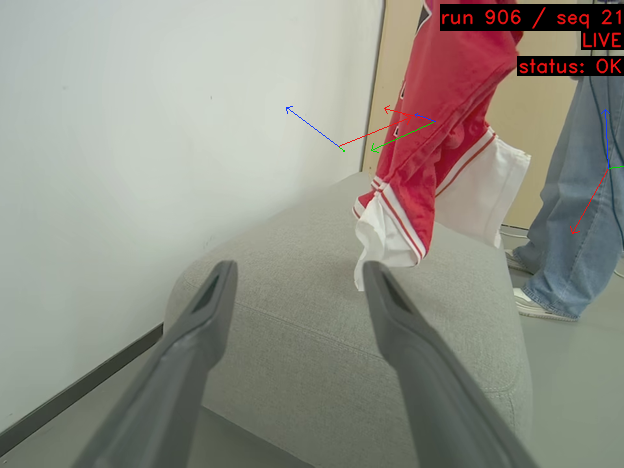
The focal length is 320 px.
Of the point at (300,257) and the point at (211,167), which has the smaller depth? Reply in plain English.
The point at (300,257).
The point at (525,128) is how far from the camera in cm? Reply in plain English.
Roughly 153.9 cm from the viewpoint.
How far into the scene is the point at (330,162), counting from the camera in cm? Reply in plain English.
Looks like 162.0 cm.
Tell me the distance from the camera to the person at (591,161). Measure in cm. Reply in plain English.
Close to 78.4 cm.
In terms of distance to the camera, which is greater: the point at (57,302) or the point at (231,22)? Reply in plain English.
The point at (231,22) is further away.
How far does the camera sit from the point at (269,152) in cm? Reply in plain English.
Maybe 110.4 cm.
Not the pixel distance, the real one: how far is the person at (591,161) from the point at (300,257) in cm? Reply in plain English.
I get 79.3 cm.
